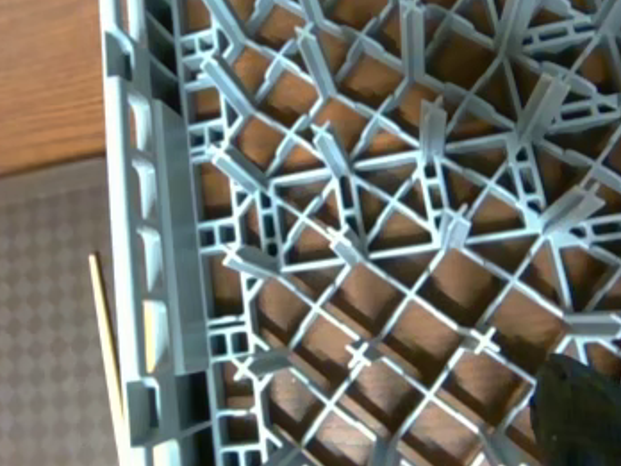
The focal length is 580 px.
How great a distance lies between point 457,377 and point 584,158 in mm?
137

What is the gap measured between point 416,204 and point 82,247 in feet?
0.737

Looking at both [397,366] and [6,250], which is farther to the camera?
[6,250]

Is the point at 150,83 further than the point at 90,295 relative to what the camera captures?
No

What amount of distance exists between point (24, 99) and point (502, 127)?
34.4 centimetres

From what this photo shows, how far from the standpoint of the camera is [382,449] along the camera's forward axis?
0.296m

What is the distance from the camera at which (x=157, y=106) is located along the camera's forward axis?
0.340m

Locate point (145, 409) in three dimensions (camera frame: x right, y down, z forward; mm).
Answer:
(-80, 85, 278)

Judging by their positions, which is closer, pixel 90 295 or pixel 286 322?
pixel 286 322

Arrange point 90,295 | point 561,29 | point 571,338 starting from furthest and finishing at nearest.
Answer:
1. point 90,295
2. point 561,29
3. point 571,338

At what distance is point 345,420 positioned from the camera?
1.114 feet

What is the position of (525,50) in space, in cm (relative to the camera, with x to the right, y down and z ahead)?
(12.3, -10.6, 34.5)

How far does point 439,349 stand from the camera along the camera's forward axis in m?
0.338

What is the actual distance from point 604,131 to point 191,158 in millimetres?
241

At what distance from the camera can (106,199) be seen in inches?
15.42

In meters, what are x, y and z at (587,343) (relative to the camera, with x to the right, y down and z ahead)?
(0.141, 0.056, 0.320)

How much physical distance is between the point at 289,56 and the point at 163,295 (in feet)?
0.577

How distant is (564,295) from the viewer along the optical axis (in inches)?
12.78

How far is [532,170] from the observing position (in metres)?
0.334

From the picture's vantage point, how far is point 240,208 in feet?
1.177

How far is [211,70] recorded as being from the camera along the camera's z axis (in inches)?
12.07

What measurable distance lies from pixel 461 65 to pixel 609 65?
3.07 inches

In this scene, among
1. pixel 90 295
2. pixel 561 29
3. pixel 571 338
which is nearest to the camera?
pixel 571 338
